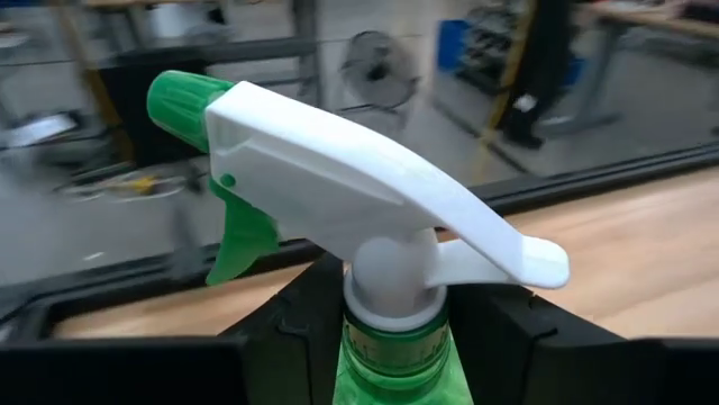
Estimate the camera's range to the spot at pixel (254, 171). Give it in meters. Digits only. 0.08
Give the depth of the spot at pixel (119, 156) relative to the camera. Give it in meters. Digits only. 2.12
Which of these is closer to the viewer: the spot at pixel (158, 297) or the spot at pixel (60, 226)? spot at pixel (158, 297)
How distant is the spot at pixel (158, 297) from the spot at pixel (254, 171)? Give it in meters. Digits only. 0.28
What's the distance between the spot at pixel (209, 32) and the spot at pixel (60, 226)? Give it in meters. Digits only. 1.43
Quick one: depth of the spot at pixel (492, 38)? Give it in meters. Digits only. 2.92
